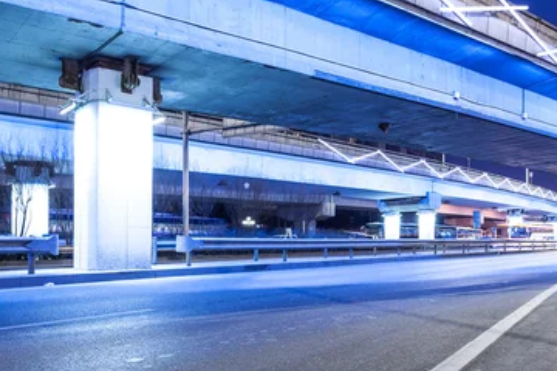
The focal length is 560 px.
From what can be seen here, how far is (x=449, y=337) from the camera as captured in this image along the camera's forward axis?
6106 millimetres

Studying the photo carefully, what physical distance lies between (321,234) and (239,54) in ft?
141

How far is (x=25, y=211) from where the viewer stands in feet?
92.6

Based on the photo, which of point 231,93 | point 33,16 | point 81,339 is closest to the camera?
point 81,339

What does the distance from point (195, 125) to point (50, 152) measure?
7427 millimetres

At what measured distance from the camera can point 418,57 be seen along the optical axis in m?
17.3

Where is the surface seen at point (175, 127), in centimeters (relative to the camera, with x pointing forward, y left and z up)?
(2982, 521, 293)

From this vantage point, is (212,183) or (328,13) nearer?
(328,13)

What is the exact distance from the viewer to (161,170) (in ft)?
113

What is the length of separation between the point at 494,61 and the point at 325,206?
102ft

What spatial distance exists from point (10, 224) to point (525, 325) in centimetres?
3054

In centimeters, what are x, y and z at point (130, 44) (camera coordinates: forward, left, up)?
(1326, 327, 315)

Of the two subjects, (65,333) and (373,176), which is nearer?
(65,333)

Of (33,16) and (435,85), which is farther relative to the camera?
(435,85)

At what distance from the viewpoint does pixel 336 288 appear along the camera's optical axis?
39.3ft

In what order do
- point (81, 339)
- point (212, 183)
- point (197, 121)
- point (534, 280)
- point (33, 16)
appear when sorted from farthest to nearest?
point (212, 183), point (197, 121), point (534, 280), point (33, 16), point (81, 339)

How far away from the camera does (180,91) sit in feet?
56.9

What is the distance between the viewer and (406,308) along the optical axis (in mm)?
8559

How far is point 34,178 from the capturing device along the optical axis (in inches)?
1092

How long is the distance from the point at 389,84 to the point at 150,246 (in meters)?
8.15

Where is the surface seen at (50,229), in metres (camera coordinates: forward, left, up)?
(33.85, 13.10, -2.61)

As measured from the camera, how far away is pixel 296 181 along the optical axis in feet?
119

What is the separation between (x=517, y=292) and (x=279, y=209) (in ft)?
136
